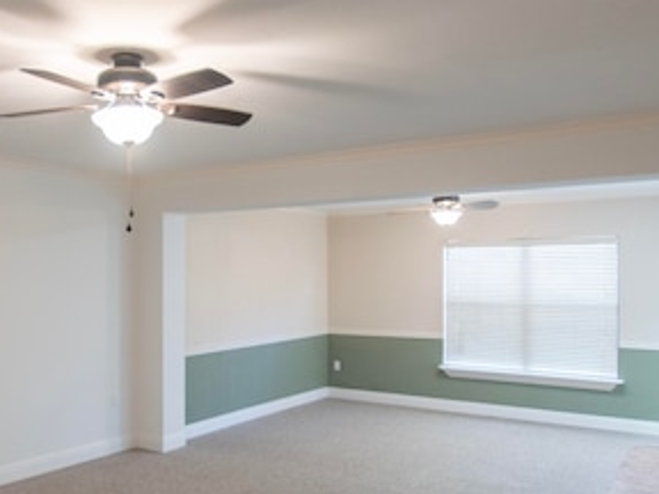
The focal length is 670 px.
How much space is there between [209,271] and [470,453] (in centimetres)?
295

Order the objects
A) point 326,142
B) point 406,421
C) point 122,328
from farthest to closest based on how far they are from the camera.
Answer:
point 406,421
point 122,328
point 326,142

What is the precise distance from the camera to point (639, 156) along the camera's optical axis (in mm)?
4093

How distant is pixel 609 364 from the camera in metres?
7.39

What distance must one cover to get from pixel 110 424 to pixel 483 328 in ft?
14.5

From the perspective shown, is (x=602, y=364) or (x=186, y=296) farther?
(x=602, y=364)

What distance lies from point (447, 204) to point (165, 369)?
304 cm

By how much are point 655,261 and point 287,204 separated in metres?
3.98

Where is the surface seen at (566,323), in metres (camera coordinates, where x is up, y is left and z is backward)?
(-0.83, -2.39, -7.62)

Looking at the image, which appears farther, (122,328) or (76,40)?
(122,328)

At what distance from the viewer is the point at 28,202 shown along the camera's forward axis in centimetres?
474

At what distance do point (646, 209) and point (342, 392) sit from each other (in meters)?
3.83

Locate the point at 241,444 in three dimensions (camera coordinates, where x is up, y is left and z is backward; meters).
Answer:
(-1.83, 0.83, -6.02)

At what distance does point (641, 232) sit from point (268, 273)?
3694mm

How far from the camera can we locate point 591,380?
7.40 meters

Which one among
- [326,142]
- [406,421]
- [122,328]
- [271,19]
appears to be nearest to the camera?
[271,19]

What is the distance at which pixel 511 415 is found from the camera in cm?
769

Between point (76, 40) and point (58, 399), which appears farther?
point (58, 399)

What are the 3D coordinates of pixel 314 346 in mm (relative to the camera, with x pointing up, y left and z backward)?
(-1257, 233, -8409)

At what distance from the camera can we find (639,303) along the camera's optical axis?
23.9 ft

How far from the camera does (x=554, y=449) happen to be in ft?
21.0

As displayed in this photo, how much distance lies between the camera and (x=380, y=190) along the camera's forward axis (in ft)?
15.7

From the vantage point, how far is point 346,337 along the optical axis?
8.62m
